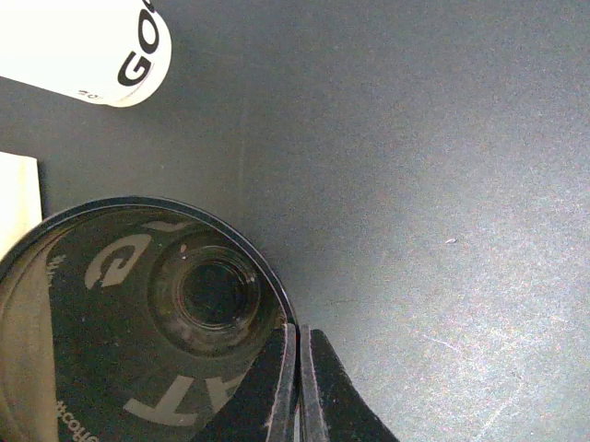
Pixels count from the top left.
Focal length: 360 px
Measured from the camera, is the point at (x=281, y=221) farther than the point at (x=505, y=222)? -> Yes.
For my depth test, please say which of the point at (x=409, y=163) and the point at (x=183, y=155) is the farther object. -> The point at (x=183, y=155).
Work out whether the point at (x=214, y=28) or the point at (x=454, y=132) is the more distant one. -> The point at (x=214, y=28).
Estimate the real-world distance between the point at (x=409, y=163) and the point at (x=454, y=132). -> 0.9 inches.
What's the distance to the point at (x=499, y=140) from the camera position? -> 6.3 inches.
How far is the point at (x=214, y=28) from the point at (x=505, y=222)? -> 6.9 inches.
